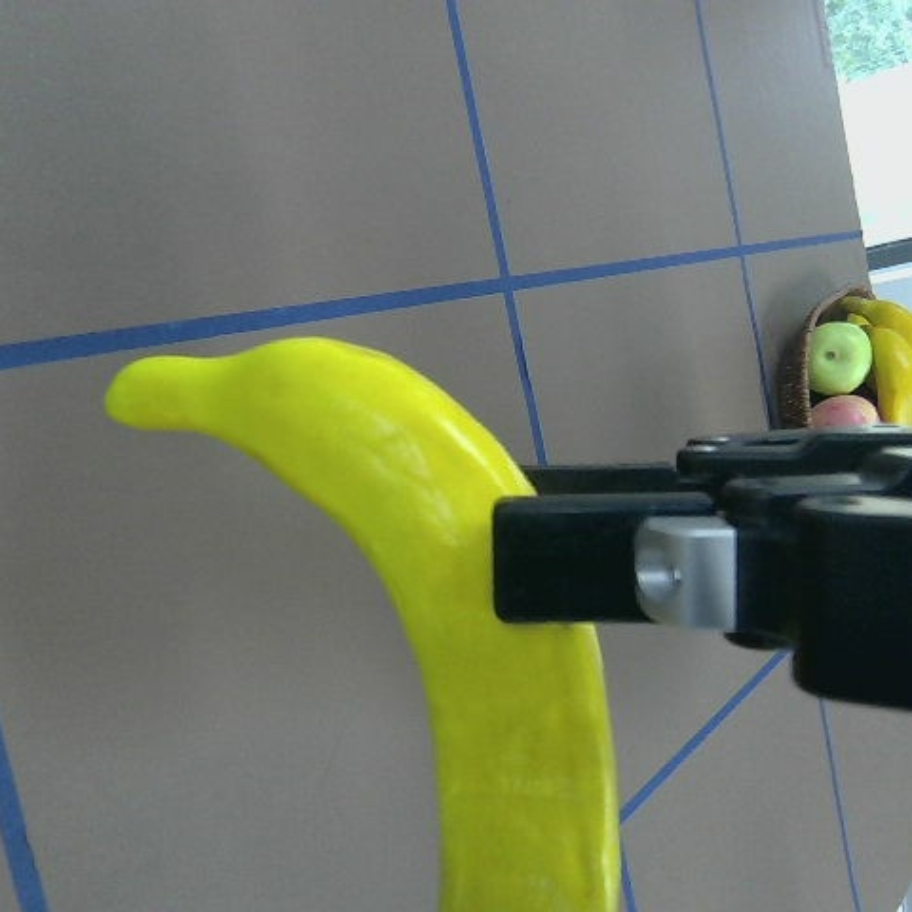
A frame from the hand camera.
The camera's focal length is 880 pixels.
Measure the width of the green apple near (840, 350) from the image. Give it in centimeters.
around 6.0 centimeters
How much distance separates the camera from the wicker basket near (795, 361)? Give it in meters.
around 0.899 meters
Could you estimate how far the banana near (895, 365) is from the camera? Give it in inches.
around 36.5 inches
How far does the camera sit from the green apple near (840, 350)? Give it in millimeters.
around 897 millimeters
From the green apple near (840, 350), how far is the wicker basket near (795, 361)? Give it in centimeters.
around 4.7 centimeters
